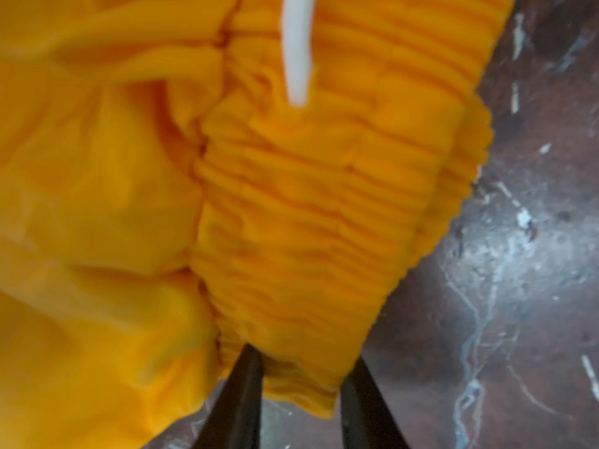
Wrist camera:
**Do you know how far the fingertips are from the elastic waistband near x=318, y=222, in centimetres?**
4.7 centimetres

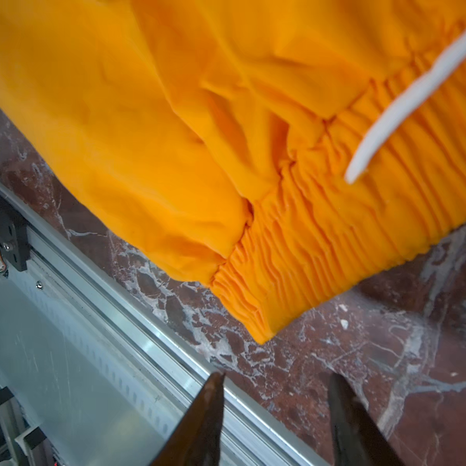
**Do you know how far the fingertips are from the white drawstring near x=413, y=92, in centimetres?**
9.6 centimetres

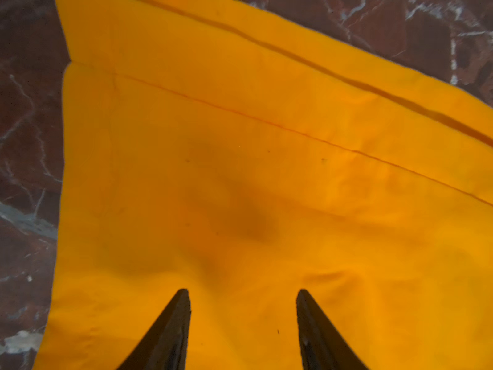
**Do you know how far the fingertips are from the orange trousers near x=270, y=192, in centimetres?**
5.6 centimetres

